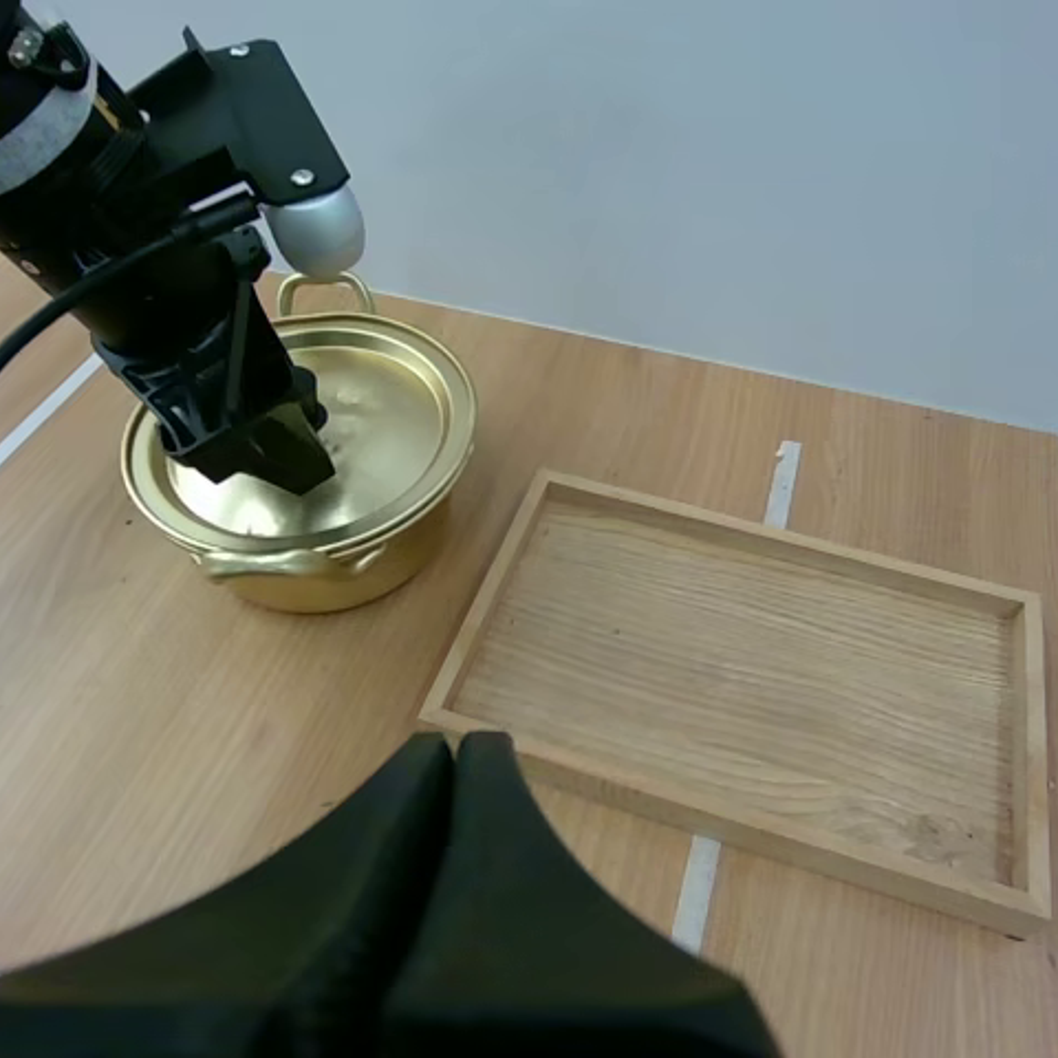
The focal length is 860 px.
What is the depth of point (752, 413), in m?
0.531
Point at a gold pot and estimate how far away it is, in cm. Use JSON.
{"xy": [331, 549], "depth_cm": 36.7}
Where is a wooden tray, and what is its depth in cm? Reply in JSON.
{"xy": [810, 704], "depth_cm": 39.4}
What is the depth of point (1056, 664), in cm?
41.6
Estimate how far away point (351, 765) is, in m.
0.383
